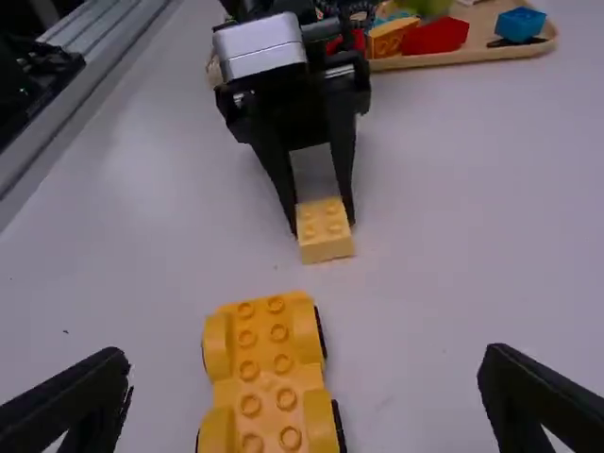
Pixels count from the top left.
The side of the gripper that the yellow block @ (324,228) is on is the right.
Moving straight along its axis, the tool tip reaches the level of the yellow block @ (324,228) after 14 centimeters.
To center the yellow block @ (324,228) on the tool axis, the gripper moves 1 centimeter to the right and 3 centimeters down.
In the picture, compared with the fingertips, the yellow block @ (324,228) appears higher.
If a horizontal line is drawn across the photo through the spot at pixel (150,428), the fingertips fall above it.
